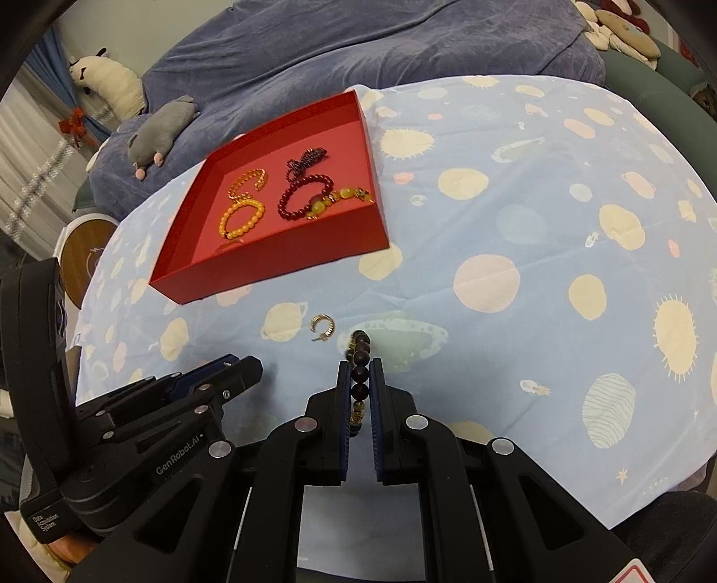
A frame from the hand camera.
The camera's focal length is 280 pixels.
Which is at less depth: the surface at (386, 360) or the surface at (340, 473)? The surface at (340, 473), I think.
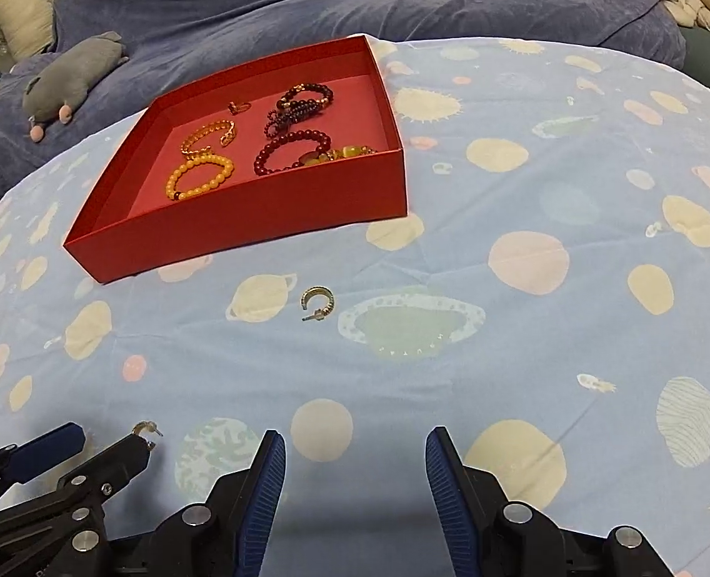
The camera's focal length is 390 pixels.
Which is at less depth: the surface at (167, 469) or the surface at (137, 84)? The surface at (167, 469), I think.
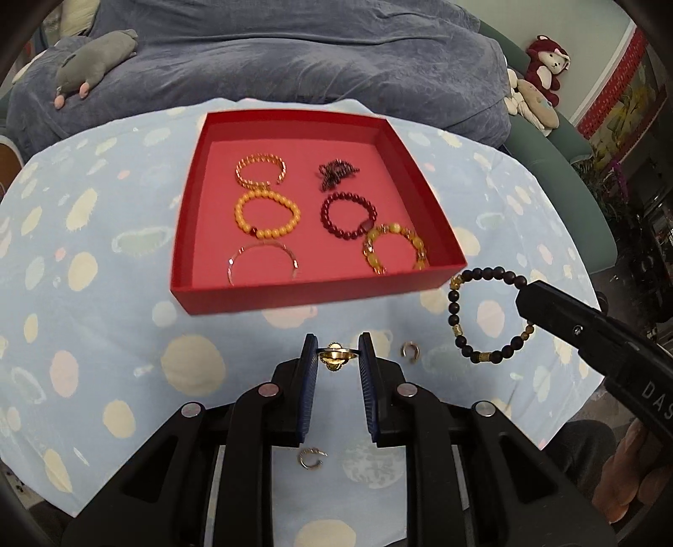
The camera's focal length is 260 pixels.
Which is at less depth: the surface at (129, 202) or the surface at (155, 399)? The surface at (155, 399), I think.
